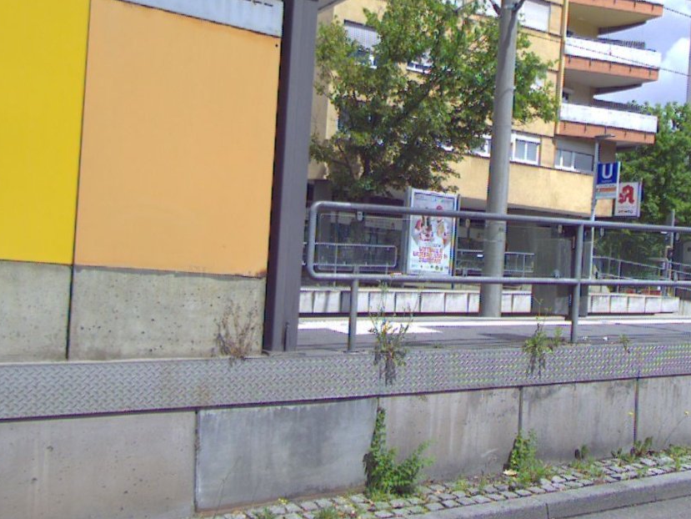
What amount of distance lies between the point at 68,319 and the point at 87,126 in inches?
38.0

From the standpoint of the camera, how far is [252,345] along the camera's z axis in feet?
15.8

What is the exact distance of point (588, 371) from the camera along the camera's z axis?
6124 millimetres

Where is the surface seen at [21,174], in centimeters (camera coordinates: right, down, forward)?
(-162, -41, 409)

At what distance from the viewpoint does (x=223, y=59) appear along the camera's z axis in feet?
15.3

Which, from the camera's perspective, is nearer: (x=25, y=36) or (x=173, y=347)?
(x=25, y=36)

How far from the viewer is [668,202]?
42676 mm

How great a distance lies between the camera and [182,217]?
4.53 m

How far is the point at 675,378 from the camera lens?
660cm

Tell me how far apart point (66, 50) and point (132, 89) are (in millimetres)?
373

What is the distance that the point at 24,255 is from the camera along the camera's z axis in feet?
13.5

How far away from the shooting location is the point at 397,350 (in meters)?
5.24

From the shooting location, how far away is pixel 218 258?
4652mm

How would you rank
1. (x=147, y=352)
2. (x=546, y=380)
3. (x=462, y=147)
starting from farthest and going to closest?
1. (x=462, y=147)
2. (x=546, y=380)
3. (x=147, y=352)

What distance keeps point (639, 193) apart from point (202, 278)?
42.8 meters

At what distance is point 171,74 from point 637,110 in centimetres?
3565

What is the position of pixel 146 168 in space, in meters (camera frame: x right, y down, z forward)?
(-1.07, -0.47, 4.41)

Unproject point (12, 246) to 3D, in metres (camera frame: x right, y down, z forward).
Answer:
(-1.66, -0.06, 4.09)

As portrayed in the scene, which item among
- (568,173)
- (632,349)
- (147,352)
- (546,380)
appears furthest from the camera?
(568,173)

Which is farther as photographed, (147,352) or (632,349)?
(632,349)

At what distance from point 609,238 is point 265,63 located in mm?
46614

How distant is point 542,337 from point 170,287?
9.18 feet
